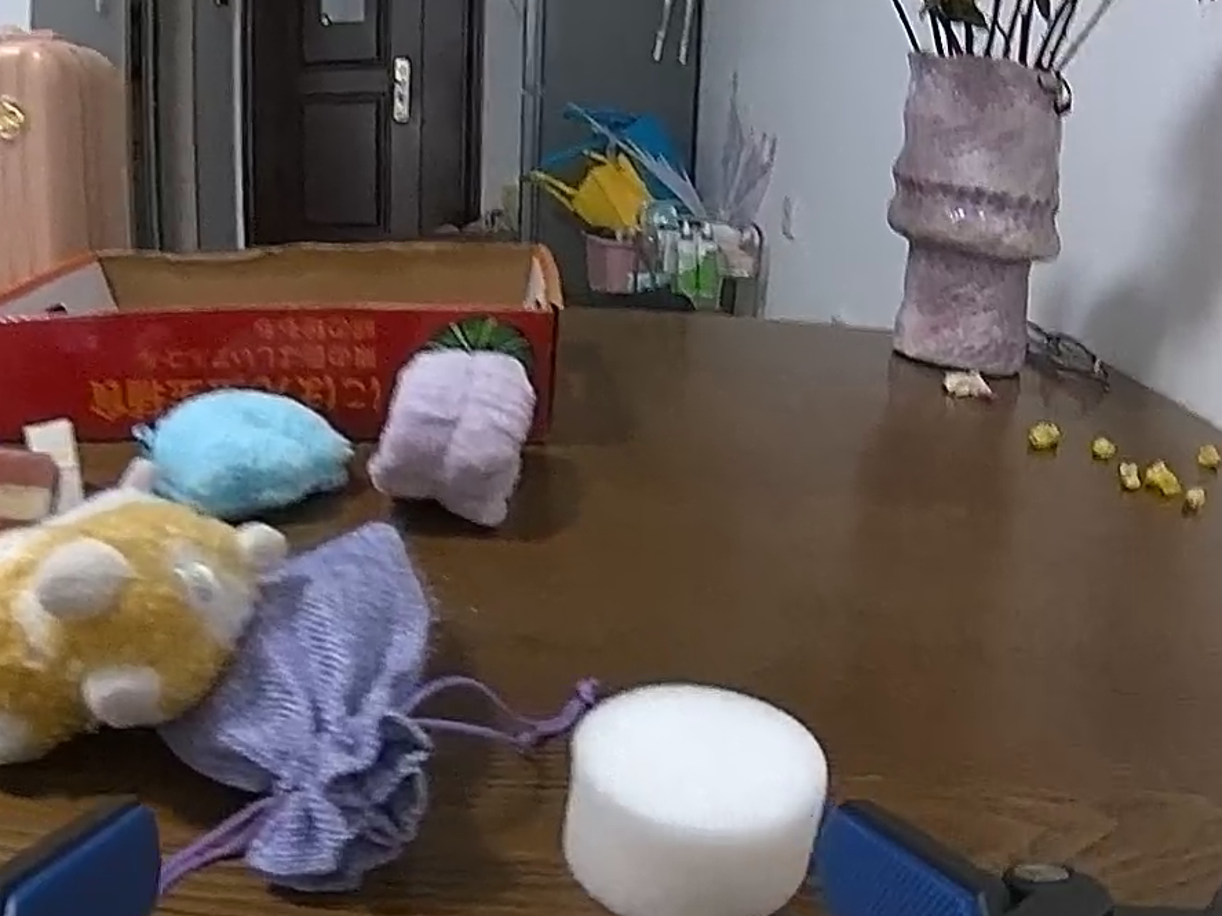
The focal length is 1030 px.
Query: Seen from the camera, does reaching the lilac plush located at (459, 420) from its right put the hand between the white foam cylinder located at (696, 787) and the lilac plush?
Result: Yes.
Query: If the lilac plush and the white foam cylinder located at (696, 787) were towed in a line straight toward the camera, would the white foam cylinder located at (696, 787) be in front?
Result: Yes.
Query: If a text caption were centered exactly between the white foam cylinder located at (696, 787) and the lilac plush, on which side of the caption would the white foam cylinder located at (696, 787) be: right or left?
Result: Right.
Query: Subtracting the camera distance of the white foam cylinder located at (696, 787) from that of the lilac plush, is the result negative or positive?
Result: Positive.
